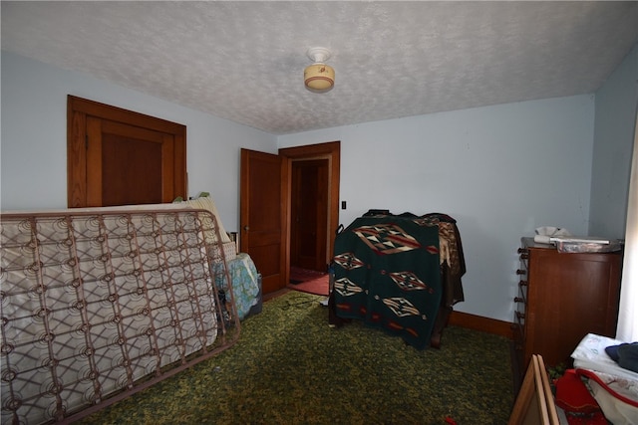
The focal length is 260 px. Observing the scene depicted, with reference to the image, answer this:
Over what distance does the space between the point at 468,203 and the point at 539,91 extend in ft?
3.71

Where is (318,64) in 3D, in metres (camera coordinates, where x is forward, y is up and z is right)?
(1.74, 0.98, 0.00)

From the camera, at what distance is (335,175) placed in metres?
3.60

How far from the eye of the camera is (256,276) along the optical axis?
117 inches

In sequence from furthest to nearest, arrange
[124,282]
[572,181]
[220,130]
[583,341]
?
[220,130]
[572,181]
[124,282]
[583,341]

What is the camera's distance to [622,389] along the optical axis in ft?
3.08

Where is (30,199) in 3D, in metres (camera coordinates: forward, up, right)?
(1.93, 0.10, -2.12)

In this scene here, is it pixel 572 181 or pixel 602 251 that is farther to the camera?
pixel 572 181

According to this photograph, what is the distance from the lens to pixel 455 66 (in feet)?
6.24

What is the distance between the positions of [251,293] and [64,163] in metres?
1.96

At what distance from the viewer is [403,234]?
2.32m

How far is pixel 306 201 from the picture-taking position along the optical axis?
5285 mm

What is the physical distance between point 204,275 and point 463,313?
2.66 metres

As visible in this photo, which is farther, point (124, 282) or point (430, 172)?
point (430, 172)

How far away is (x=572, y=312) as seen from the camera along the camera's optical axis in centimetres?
160

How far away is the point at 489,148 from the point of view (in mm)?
2660

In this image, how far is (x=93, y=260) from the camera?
174 cm

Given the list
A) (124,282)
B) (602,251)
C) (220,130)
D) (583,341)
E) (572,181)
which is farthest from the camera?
(220,130)

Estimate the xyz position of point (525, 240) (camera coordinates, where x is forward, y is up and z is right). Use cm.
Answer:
(216, -23, 170)

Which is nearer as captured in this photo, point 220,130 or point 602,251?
point 602,251

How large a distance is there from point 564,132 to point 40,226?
160 inches

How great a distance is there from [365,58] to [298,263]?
4.17 metres

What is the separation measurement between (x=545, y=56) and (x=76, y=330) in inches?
135
